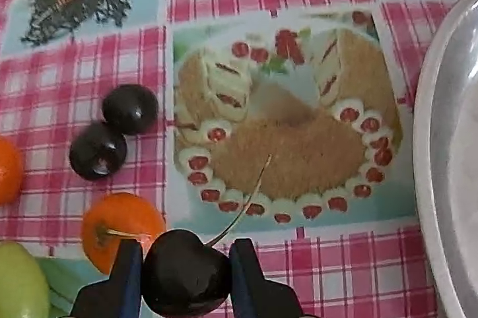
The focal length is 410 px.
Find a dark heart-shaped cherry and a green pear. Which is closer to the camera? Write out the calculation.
Dark heart-shaped cherry: pixel (184, 278), depth ≈ 10.6 cm
Green pear: pixel (8, 285), depth ≈ 15.8 cm
Compare the depths: 10.6 < 15.8
Closer: dark heart-shaped cherry
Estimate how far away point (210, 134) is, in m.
0.20
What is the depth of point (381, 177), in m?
0.17
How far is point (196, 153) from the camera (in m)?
0.19
